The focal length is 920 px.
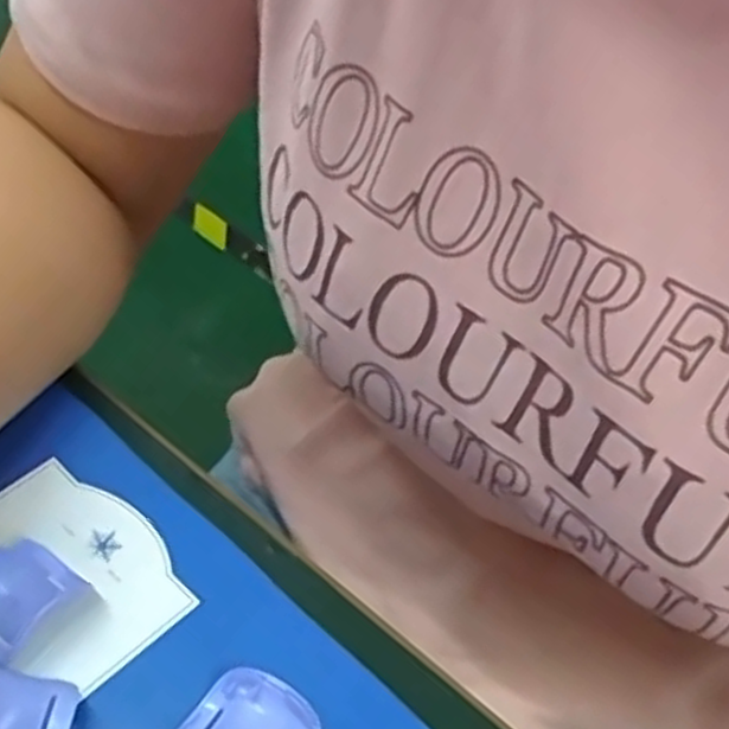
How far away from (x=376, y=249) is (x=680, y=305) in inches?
3.10

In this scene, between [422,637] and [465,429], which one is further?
[422,637]

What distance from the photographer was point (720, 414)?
20.4cm

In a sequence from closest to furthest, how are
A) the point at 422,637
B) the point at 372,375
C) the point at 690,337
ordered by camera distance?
the point at 690,337 → the point at 372,375 → the point at 422,637

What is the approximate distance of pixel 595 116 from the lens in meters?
0.21

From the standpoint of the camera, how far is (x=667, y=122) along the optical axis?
0.20 m

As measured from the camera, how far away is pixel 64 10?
310 mm

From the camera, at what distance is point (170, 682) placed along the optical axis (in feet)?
0.87

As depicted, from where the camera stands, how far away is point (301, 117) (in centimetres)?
25.4

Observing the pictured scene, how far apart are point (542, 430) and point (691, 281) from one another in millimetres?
54

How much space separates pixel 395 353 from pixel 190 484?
104 mm

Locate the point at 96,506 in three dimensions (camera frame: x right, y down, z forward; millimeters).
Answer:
(-92, 49, 305)

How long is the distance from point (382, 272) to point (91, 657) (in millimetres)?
145

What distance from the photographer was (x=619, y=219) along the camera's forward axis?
0.21 meters

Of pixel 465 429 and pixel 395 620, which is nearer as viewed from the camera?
pixel 465 429

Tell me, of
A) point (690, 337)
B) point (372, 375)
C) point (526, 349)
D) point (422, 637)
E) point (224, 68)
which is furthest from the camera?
point (422, 637)

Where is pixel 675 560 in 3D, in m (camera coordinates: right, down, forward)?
(0.073, 0.047, 0.221)

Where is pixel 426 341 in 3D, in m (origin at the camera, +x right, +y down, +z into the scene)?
(0.016, -0.005, 0.250)

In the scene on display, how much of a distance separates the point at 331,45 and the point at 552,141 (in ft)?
0.21

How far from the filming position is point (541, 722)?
35.5 cm

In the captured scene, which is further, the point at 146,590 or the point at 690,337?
the point at 146,590

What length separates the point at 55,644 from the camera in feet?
0.89

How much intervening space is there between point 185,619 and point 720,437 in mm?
166
